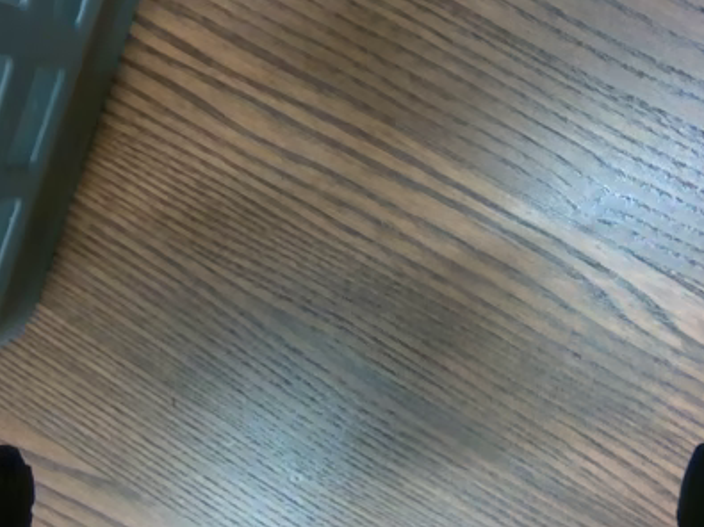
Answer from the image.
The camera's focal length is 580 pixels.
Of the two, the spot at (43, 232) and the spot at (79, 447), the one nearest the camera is the spot at (43, 232).
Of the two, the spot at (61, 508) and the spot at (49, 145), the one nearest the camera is the spot at (49, 145).
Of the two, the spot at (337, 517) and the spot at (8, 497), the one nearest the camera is the spot at (8, 497).
